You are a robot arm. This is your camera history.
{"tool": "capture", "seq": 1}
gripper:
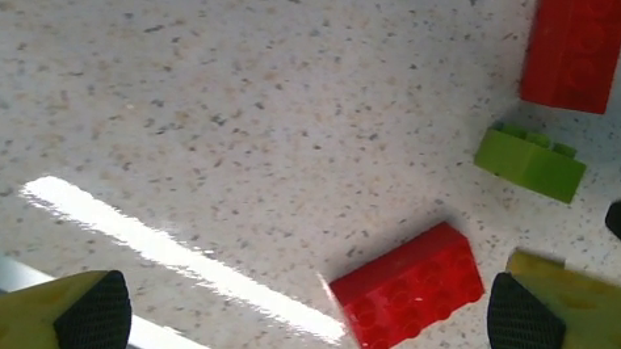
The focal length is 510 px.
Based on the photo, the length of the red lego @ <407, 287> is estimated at 6.3 centimeters.
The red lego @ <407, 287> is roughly 3.6 centimeters across.
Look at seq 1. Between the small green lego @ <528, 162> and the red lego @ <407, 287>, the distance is 7.4 centimeters.
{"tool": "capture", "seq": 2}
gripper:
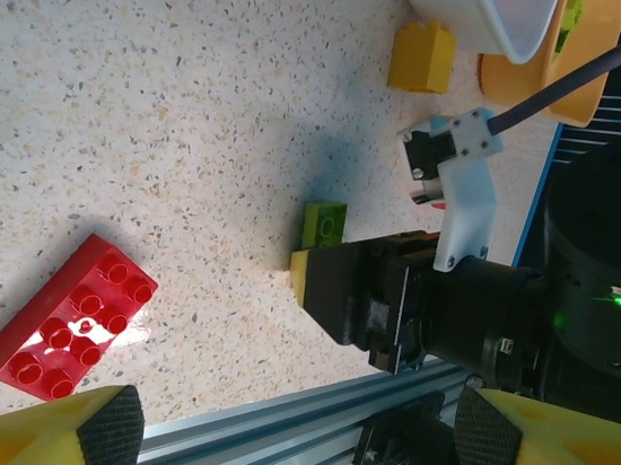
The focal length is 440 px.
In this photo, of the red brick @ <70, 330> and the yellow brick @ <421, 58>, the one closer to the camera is the red brick.
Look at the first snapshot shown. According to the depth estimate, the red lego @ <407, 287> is 22.0 centimeters from the camera.
